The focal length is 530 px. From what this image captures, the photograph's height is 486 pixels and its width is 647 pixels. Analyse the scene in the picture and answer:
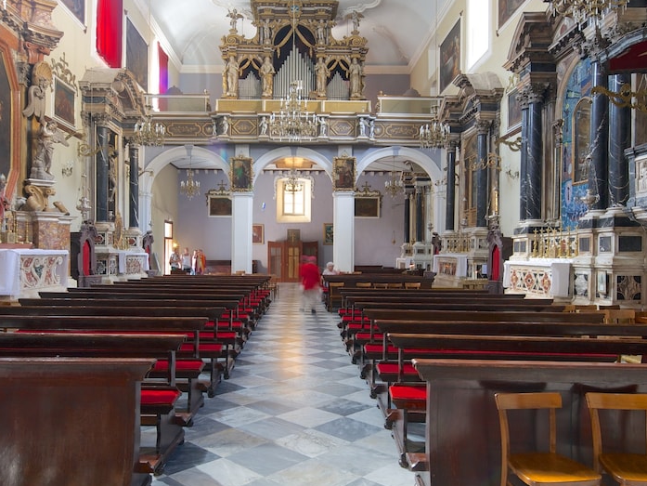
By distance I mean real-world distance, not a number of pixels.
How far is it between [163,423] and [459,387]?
1.93m

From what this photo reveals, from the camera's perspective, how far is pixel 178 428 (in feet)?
11.6

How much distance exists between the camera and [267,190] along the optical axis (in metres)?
24.5

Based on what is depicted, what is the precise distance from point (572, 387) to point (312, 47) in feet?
59.6

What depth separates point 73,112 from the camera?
12.4m

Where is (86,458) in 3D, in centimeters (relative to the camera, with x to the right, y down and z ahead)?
(-114, 104, 248)

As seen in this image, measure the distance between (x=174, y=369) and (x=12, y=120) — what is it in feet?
27.1

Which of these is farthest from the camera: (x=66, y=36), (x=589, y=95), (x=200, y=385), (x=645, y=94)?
(x=66, y=36)

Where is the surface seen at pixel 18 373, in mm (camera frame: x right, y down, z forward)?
(-1446, 615, 2426)

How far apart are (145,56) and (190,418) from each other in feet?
54.6

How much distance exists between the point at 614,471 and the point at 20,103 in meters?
11.0

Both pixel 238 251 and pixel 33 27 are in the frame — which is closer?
pixel 33 27

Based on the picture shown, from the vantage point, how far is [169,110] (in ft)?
59.0

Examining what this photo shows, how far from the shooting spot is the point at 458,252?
1512 centimetres

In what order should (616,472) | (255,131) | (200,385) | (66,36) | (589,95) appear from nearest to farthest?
(616,472) → (200,385) → (589,95) → (66,36) → (255,131)

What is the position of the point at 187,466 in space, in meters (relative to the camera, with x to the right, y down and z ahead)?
(-0.83, 1.36, 3.18)

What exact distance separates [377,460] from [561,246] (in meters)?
6.65

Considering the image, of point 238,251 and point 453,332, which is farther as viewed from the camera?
point 238,251

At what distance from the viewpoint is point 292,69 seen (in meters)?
19.0

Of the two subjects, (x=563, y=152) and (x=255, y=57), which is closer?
(x=563, y=152)

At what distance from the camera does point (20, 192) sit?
9871 mm

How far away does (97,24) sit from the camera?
538 inches

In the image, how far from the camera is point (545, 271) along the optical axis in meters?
8.78
